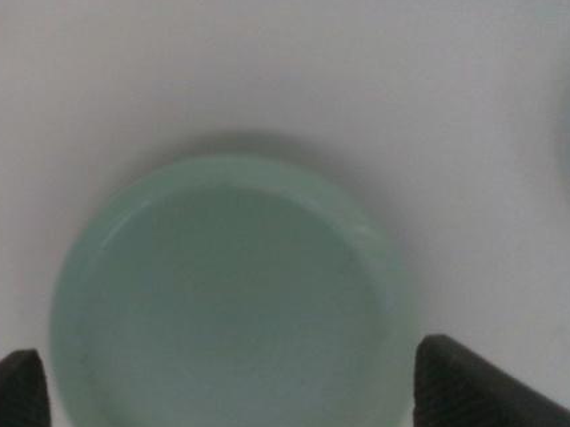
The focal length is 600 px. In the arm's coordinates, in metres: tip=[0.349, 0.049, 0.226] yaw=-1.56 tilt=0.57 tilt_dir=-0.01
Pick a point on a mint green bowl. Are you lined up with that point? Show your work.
Mint green bowl: pixel (231, 314)
Going straight down, the gripper lands at: (229, 360)
Error right in the image ≈ 0.001 m
Error up in the image ≈ 0.024 m
Image right, in the arm's axes = (cos(yaw), sin(yaw)) = (cos(-1.56), sin(-1.56)) = (0.011, -1.000)
Image up, in the arm's axes = (-sin(yaw), cos(yaw)) = (1.000, 0.011)
Move = error right * image right + error up * image up = 0.001 * (0.011, -1.000) + 0.024 * (1.000, 0.011) = (0.024, -0.001) m
New position = tip + move = (0.349, 0.049) + (0.024, -0.001) = (0.373, 0.048) m
Distance to move = sqrt(0.024^2 + (-0.001)^2) = 0.024 m
Lined up (within 0.02 m)? 0.024 >= 0.02, so no
